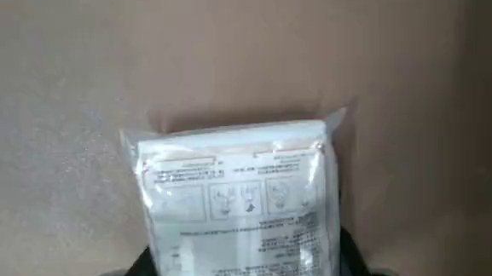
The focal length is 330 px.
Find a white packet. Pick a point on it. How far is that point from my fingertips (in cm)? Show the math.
Where the fingertips would meet: pixel (255, 239), depth ≈ 15.6 cm
White packet: pixel (242, 217), depth ≈ 11.4 cm
Ahead = object depth − fingertip depth = 11.4 − 15.6 = -4.2 cm
Right of the fingertips ≈ -0.2 cm
Down from the fingertips ≈ -2.2 cm
Straight-line distance = √(ahead² + right² + down²) = √((-4.2)² + (-0.2)² + (-2.2)²) = 4.7 cm
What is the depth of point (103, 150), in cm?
13.7
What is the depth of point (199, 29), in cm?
12.7
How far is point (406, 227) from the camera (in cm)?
14.3
